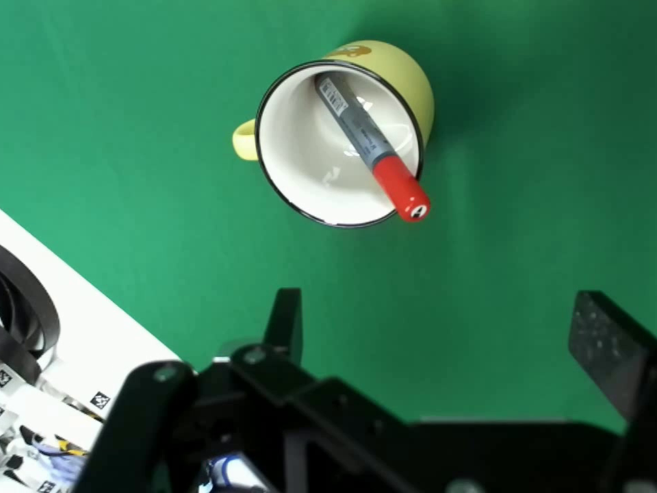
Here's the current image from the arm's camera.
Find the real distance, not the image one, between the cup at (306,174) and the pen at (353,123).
Around 0.044 m
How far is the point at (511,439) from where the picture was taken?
Around 0.090 m
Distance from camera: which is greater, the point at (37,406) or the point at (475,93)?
The point at (37,406)
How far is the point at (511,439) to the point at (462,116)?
Around 0.276 m
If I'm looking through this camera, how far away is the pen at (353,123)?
Around 0.290 m
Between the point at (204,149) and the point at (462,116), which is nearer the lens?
The point at (462,116)
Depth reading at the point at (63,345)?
Around 0.659 m
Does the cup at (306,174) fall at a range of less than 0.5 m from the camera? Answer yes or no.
Yes
